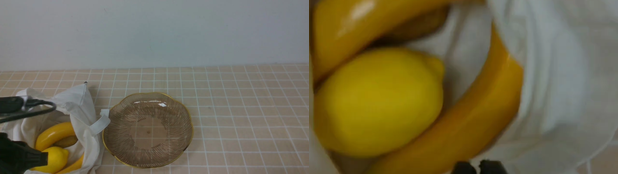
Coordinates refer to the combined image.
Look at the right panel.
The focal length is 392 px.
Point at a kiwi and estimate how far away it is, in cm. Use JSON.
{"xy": [419, 24], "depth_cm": 27.9}
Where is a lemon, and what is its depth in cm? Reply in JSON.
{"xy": [377, 101], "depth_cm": 21.7}
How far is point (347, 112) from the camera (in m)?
0.214
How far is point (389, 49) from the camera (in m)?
0.240
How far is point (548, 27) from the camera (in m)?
0.231
